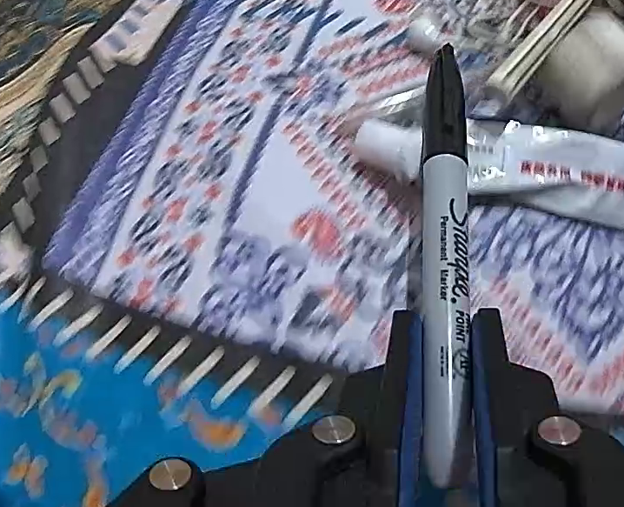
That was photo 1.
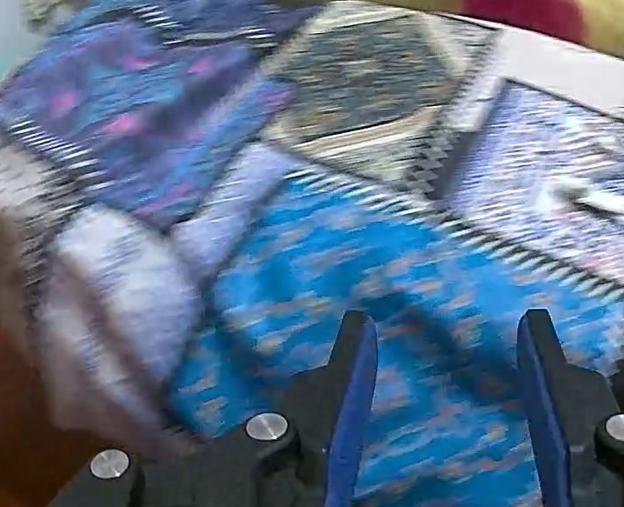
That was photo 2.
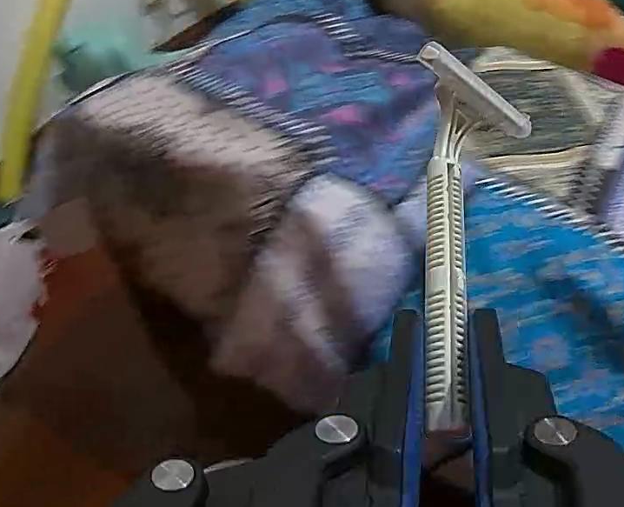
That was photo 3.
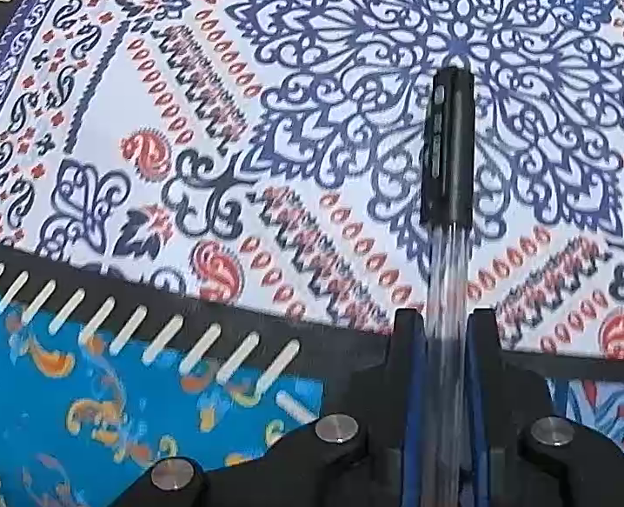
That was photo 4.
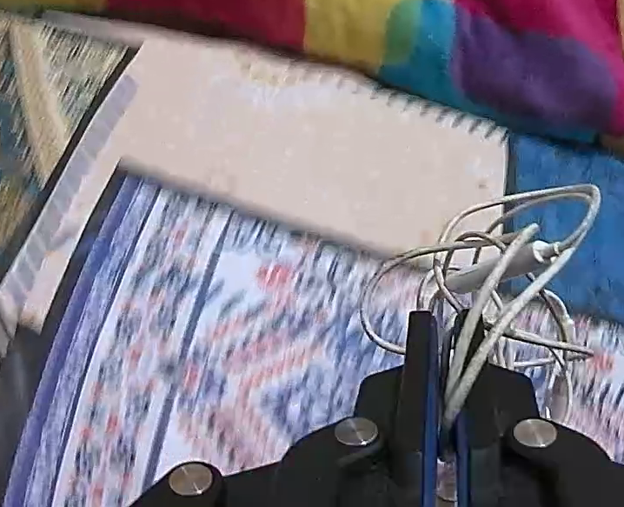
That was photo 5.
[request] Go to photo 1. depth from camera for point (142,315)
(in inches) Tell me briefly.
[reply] Around 5.9 in.
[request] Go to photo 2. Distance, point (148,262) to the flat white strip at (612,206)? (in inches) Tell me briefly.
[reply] The distance is about 12.8 in.
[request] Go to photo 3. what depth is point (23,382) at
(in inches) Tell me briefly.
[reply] It's 32.1 in away.
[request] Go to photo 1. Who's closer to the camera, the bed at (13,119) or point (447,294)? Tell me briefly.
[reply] The closer one is point (447,294).
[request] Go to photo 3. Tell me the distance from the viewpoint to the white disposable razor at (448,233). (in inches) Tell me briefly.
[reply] Close to 5.1 in.
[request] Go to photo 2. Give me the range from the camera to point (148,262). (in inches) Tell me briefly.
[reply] Somewhere near 13.3 in.
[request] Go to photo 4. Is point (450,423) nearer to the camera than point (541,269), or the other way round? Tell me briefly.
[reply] Point (450,423) is closest.
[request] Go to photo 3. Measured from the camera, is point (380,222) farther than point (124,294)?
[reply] no
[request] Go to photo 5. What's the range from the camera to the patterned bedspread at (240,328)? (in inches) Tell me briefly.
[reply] The patterned bedspread at (240,328) sits about 8.6 in away.
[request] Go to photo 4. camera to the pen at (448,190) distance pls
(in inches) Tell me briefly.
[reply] I'd say 5.1 in.
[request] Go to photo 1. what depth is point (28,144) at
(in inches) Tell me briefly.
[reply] Its depth is about 7.0 in.
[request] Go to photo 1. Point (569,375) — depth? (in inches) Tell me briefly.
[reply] Around 5.3 in.
